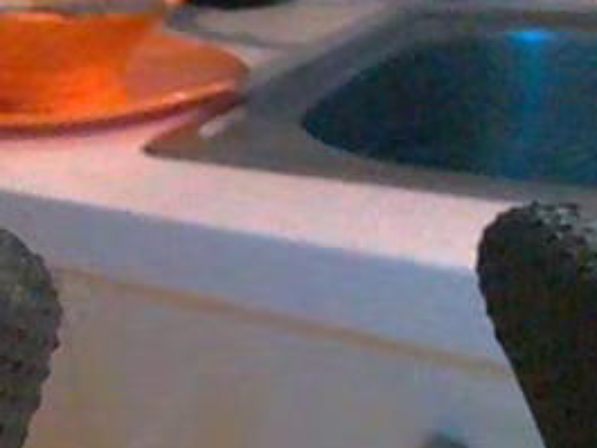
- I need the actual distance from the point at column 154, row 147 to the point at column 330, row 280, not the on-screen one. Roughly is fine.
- 0.15 m
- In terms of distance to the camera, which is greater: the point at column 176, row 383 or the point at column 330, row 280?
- The point at column 176, row 383
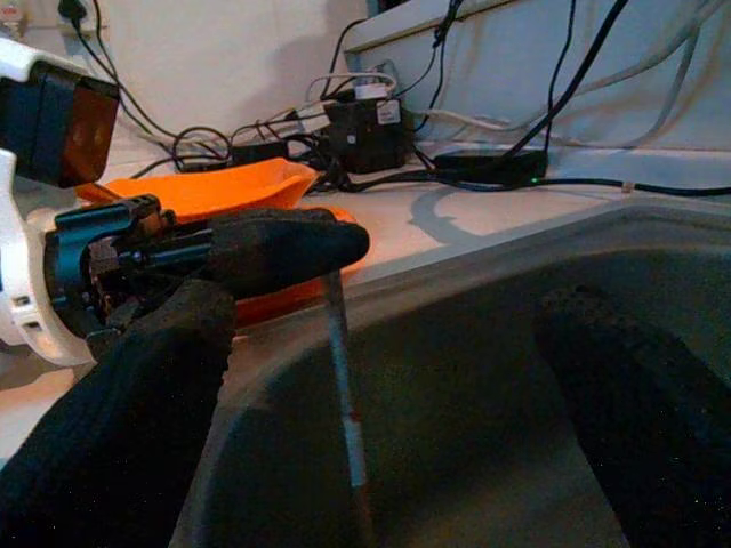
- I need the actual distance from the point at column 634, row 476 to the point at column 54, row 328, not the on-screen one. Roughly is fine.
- 0.17 m
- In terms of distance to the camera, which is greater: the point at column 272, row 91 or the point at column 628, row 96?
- The point at column 272, row 91
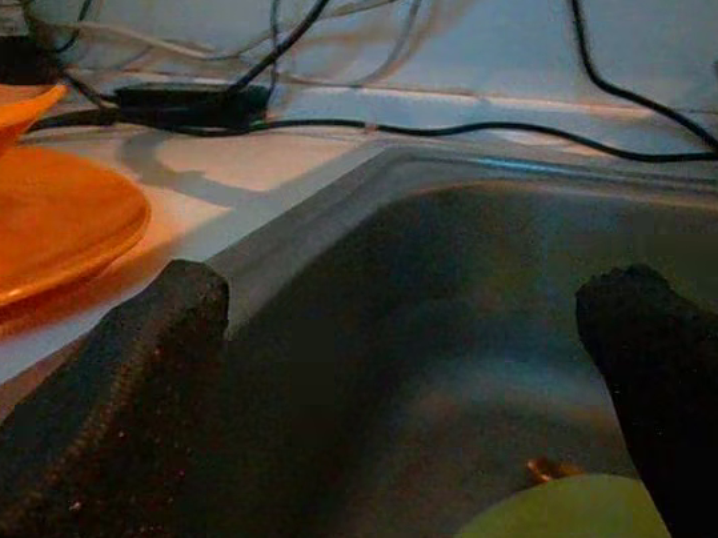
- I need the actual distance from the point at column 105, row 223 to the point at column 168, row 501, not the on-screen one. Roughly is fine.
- 0.18 m
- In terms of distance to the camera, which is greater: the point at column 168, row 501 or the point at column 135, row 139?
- The point at column 135, row 139
